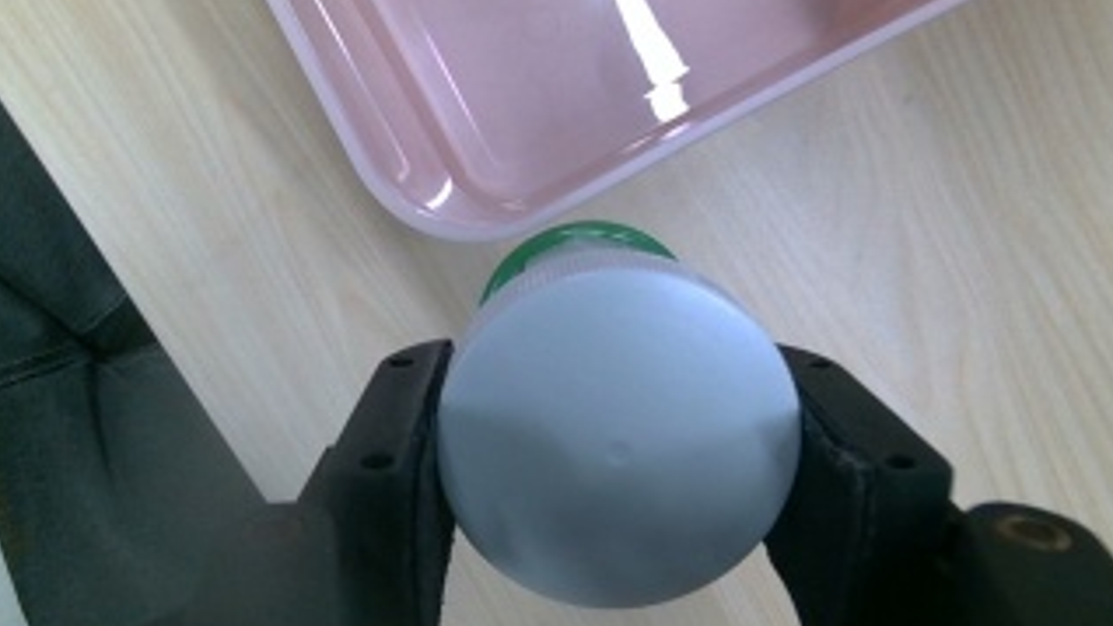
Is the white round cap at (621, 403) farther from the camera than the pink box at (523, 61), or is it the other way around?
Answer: the pink box
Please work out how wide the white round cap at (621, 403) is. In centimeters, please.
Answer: about 4.0 cm
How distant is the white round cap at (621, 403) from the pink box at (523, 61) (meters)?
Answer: about 0.209 m
